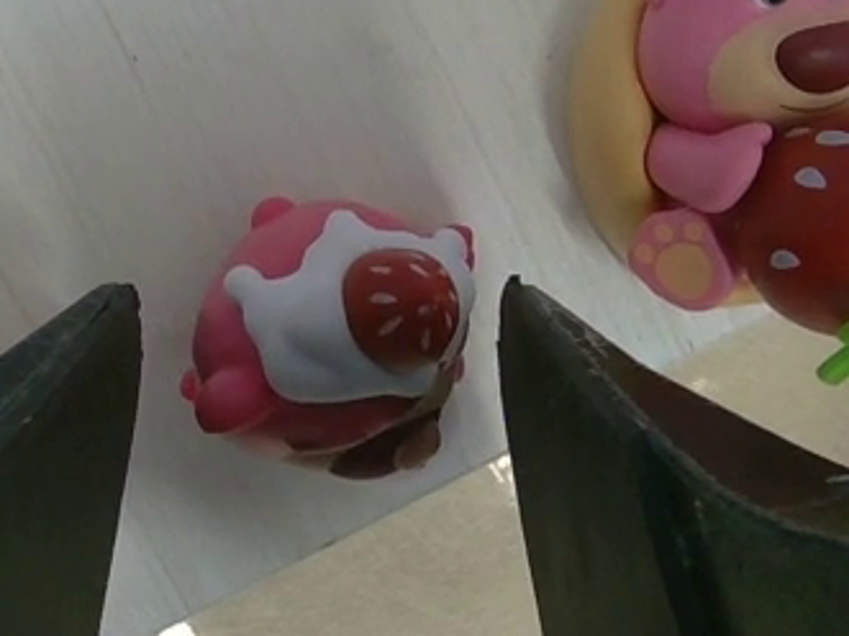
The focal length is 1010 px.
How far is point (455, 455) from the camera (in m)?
0.172
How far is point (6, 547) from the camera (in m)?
0.088
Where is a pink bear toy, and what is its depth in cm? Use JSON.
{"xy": [337, 309], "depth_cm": 11.5}
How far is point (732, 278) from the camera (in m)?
0.141
